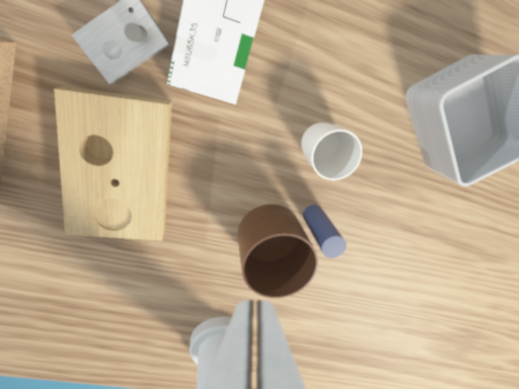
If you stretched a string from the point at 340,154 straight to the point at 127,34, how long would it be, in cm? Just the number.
25.1
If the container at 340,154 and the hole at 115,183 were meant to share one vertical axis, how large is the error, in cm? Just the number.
23.7
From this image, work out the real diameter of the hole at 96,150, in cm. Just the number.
3.3
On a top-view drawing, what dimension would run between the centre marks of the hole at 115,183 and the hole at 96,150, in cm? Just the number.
3.9
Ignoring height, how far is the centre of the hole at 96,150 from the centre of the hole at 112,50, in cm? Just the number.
10.0
